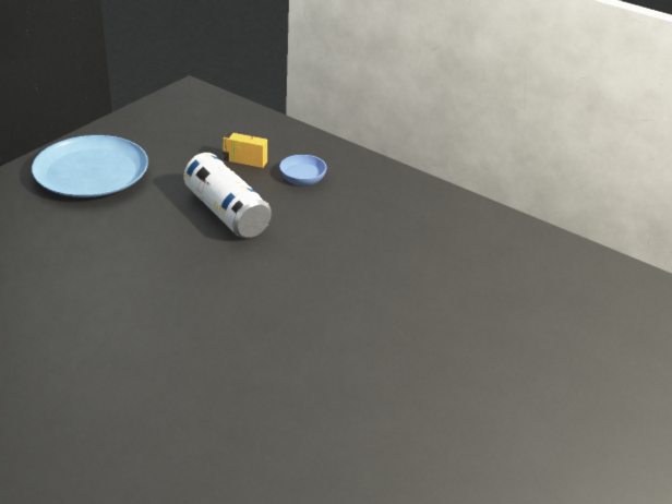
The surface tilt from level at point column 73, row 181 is 0°.
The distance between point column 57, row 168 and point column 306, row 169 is 33cm.
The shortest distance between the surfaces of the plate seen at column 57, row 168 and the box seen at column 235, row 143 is 10cm.
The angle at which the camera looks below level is 36°.
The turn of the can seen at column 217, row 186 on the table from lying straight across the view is 55°.
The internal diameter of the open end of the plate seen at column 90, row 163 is 15cm.
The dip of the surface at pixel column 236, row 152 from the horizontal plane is 90°.
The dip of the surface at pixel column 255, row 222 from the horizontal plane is 90°.
